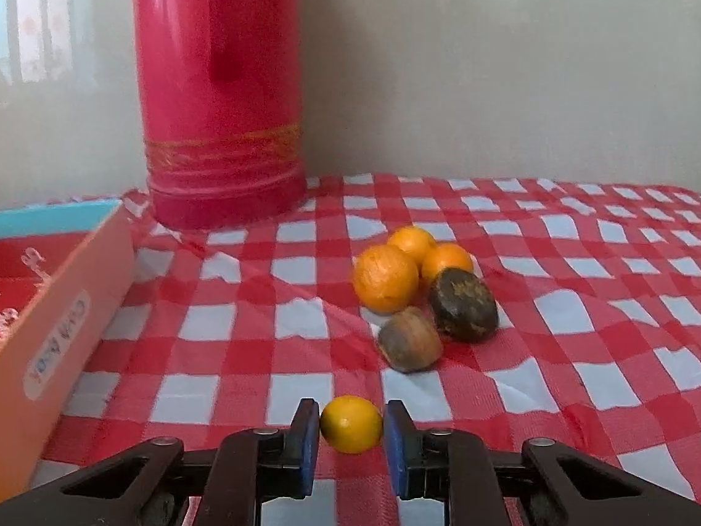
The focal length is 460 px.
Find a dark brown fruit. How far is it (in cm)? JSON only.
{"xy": [463, 304], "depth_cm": 23.0}
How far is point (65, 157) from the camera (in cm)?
45.6
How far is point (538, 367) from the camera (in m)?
0.220
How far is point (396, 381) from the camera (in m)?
0.215
